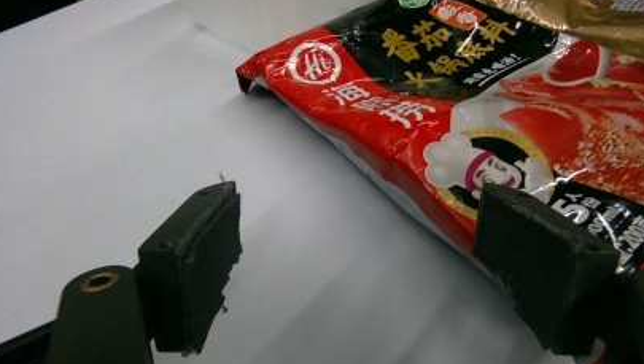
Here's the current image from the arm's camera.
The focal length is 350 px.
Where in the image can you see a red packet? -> (x=468, y=110)
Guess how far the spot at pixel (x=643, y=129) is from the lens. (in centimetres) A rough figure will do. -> 11 cm
